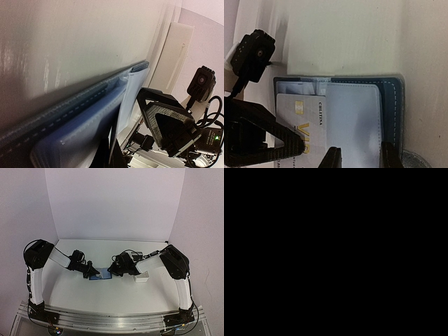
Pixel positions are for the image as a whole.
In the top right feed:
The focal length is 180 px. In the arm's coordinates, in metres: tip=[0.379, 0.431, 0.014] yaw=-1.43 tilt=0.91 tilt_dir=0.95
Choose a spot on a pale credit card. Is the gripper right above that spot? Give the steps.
Pale credit card: at (304, 119)
Going straight down, the gripper lands at: (369, 148)
Offset right in the picture ≈ -0.063 m
Offset up in the picture ≈ 0.010 m
Picture right, in the arm's axes = (cos(yaw), sin(yaw)) = (cos(-1.43), sin(-1.43)) = (0.140, -0.990)
Picture up, in the arm's axes = (-sin(yaw), cos(yaw)) = (0.990, 0.140)
Move = offset right × picture right + offset up × picture up = -0.063 × (0.140, -0.990) + 0.010 × (0.990, 0.140) = (0.001, 0.064) m
New position = tip + move = (0.379, 0.431) + (0.001, 0.064) = (0.380, 0.495) m
Length of the move = √(0.001² + 0.064²) = 0.064 m
Lined up (within 0.02 m)? 0.064 ≥ 0.02, so no
